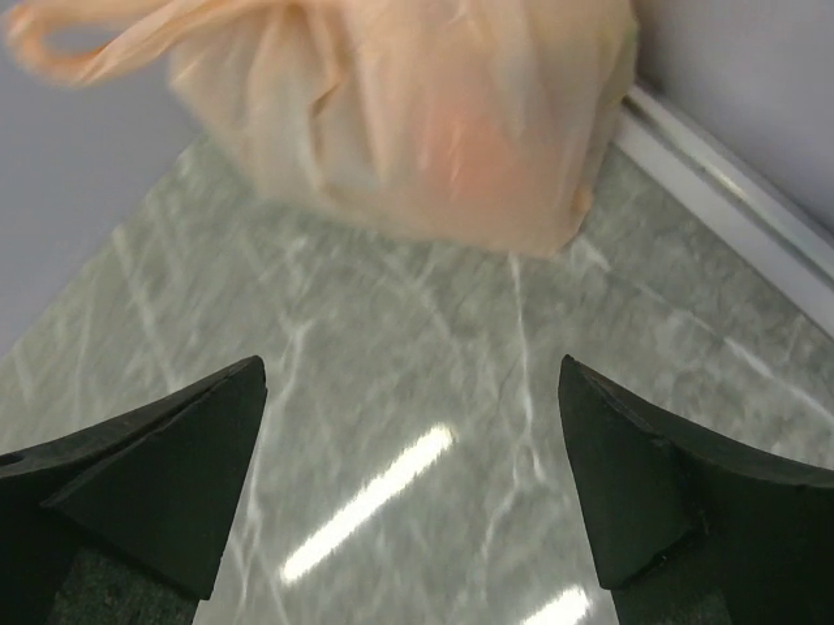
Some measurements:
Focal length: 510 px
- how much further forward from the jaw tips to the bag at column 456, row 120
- ~14.6 centimeters
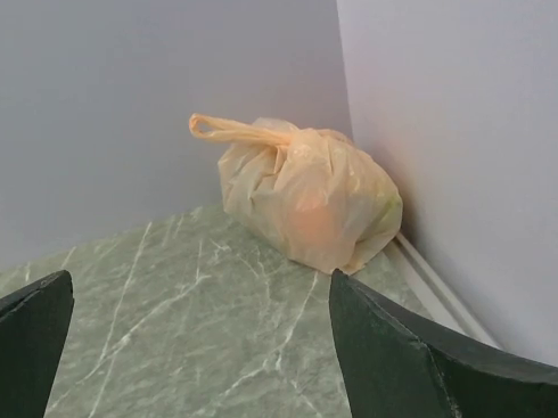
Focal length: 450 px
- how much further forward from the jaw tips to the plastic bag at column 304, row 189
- ~32.0 centimeters
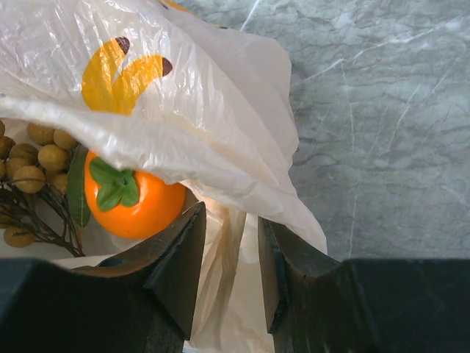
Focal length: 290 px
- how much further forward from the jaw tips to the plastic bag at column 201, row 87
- ~4.3 centimeters
